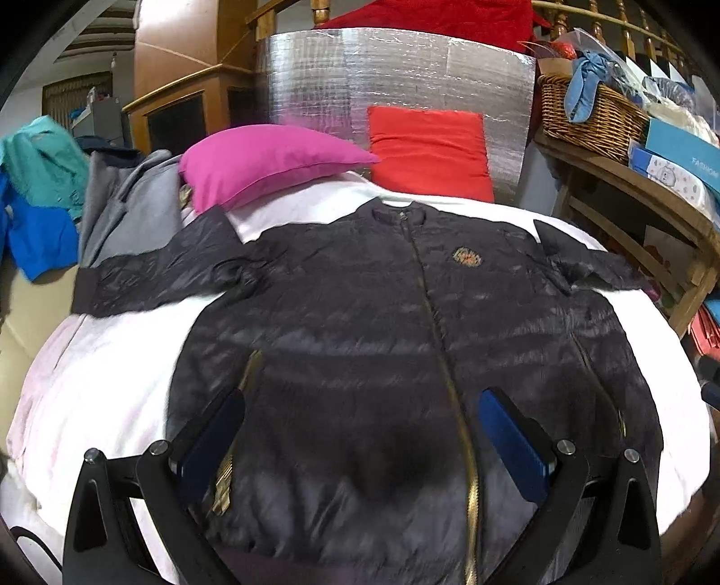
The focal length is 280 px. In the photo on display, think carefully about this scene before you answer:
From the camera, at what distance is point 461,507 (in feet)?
0.416

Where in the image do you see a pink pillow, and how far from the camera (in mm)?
(266, 162), 426 mm

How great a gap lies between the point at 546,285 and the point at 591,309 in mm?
78

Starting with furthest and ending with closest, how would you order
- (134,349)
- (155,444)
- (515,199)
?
(515,199)
(134,349)
(155,444)

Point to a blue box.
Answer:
(684, 150)

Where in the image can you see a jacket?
(405, 341)

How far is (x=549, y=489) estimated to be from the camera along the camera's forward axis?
4.9cm

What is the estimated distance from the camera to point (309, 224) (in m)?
0.472

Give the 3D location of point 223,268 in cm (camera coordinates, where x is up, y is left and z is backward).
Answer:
(5.0, 17.1, -31.4)

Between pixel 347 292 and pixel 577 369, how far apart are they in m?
0.271

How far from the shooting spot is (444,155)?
0.723 m

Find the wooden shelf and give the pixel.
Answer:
(630,179)

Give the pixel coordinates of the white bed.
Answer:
[112, 373]

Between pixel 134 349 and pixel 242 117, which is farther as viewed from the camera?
pixel 242 117

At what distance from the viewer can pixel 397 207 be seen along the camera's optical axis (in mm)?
554

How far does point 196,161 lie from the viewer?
0.425 metres

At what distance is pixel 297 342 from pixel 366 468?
0.139 metres

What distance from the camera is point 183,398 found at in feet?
0.635

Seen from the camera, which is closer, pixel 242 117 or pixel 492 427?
pixel 492 427

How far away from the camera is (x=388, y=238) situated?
43.0 cm

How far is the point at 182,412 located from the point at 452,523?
21.7 centimetres

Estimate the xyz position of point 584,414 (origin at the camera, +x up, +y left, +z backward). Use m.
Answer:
(-0.091, -0.193, -0.166)
